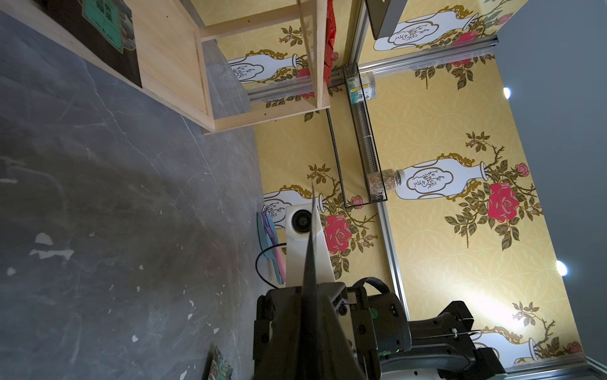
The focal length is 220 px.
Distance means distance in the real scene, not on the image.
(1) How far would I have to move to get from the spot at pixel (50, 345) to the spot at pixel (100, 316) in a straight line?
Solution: 3.1cm
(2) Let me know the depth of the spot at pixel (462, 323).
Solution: 31.7cm
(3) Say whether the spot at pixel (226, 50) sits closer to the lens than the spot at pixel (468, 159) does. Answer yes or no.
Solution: yes
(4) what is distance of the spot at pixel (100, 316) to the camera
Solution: 16.9cm
